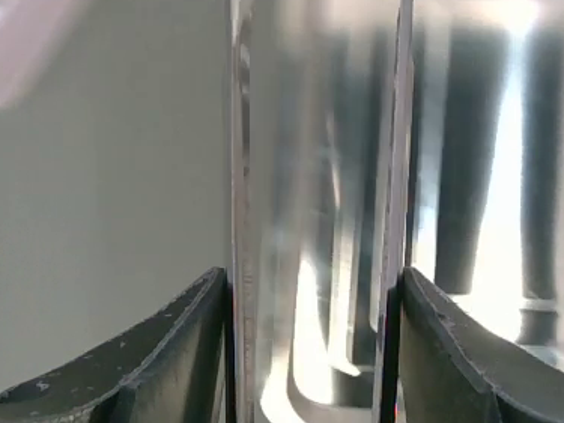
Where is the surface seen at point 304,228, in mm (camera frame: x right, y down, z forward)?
(13, 9, 339)

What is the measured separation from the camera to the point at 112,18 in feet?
1.157

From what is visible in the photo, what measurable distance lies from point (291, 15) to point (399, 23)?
0.061 m

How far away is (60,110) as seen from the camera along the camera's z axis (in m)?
0.360

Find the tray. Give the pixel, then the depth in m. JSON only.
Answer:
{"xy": [522, 15], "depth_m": 0.317}

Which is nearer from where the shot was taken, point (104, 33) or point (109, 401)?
point (109, 401)

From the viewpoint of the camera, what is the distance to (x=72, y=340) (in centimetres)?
36.5

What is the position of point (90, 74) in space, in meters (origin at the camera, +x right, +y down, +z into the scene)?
(-0.113, -0.081, 0.356)

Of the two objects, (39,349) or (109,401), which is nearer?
(109,401)

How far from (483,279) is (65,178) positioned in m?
0.252

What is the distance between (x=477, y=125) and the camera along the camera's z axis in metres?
0.323

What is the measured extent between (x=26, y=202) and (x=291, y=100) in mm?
171

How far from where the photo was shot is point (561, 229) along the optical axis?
319mm

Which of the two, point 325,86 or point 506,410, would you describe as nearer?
point 506,410

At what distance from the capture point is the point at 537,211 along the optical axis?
32.1cm

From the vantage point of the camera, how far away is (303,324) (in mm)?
342

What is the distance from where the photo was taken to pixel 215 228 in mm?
348
